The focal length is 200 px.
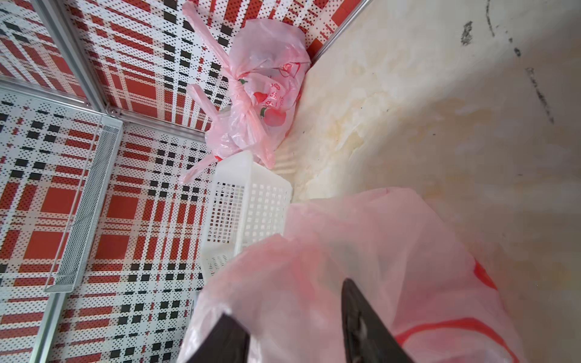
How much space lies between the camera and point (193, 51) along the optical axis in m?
0.473

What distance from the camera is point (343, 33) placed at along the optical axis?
34.2 cm

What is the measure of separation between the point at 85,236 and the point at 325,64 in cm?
80.6

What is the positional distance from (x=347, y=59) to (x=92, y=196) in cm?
80.3

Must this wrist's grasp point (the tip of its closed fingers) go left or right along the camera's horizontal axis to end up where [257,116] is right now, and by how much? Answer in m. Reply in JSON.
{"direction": "left", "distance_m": 0.068}

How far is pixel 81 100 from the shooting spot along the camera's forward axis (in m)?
0.636

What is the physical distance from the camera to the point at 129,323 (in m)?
0.642

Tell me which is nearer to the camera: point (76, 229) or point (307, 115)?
point (307, 115)

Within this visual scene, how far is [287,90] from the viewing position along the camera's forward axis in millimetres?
423

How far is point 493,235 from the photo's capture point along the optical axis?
0.142 m

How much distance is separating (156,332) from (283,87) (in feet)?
2.677

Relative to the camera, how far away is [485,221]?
0.147m

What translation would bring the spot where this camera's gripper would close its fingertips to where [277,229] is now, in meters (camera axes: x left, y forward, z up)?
(0.024, 0.280, -0.034)

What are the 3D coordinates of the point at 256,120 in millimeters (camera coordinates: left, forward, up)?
(67, 399, 108)

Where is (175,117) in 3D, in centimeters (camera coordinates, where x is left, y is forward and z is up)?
(41.7, 73.3, 21.1)

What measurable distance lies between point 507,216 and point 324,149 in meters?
0.221

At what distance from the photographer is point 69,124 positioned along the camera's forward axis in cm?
62.6

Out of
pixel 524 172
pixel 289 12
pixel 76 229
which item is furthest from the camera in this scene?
pixel 76 229

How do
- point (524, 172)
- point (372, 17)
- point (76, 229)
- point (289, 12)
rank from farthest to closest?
point (76, 229) > point (289, 12) > point (372, 17) > point (524, 172)

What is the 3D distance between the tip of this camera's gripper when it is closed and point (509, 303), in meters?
0.146

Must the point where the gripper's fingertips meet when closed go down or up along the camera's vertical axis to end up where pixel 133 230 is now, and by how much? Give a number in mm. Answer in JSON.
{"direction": "down", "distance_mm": 108}

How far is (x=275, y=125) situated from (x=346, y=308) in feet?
1.218

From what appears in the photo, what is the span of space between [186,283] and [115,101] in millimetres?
622

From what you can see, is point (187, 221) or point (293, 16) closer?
point (293, 16)

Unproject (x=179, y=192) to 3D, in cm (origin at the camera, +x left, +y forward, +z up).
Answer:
(41.9, 76.5, -4.6)

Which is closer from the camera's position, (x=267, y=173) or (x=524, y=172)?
(x=524, y=172)

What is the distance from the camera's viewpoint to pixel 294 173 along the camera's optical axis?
0.398m
